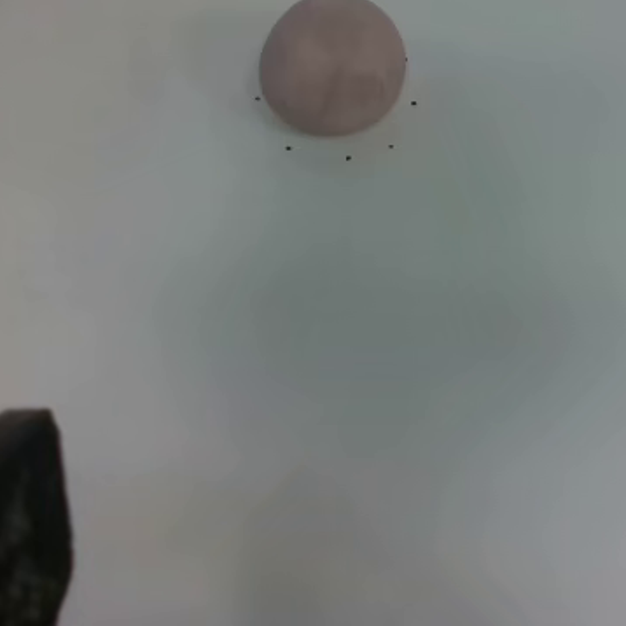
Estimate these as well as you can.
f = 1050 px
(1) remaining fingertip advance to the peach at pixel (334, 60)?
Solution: roughly 0.344 m
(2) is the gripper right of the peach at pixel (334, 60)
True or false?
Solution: true
